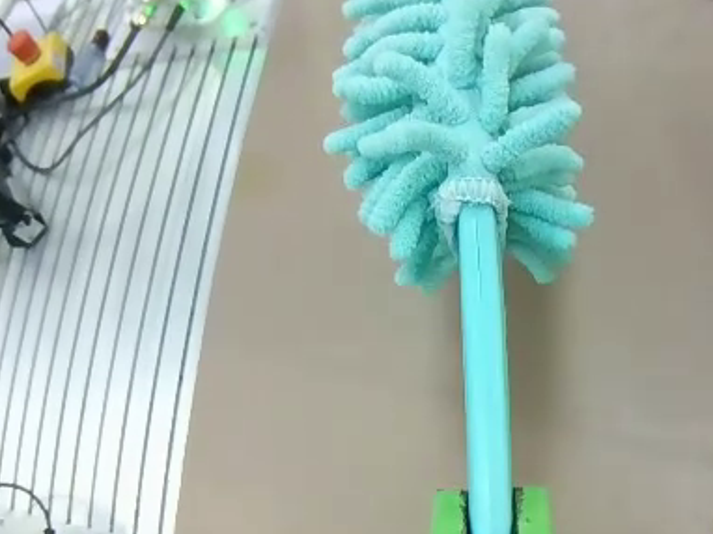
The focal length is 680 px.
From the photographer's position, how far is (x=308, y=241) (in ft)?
1.703

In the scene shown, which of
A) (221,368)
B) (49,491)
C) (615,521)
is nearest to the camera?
(615,521)

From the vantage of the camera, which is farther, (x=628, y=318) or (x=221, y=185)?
(x=221, y=185)

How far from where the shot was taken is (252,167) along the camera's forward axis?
0.570 meters

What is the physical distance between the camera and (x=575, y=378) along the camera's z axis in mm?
400

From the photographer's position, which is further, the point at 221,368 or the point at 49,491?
the point at 49,491

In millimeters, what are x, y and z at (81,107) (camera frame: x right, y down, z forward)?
(-387, -227, 889)

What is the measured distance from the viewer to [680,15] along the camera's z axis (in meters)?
0.469

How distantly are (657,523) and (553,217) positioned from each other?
268mm

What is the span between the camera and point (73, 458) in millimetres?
661

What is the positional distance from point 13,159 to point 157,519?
59.0cm

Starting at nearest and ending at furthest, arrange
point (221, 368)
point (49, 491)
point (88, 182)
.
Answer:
point (221, 368) < point (49, 491) < point (88, 182)

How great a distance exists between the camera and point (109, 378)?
693 mm

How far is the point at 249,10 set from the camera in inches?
32.22

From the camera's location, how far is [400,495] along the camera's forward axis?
41.5 centimetres

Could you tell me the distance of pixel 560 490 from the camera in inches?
14.84

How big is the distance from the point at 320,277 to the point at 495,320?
36.0 cm

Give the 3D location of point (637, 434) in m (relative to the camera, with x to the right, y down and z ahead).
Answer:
(0.166, 0.098, 0.372)

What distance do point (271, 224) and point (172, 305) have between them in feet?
0.697

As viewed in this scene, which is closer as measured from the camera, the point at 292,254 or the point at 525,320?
the point at 525,320

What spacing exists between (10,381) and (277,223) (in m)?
0.426

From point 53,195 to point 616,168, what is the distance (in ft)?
2.274

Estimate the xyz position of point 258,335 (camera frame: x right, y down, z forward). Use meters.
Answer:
(-0.074, 0.050, 0.504)
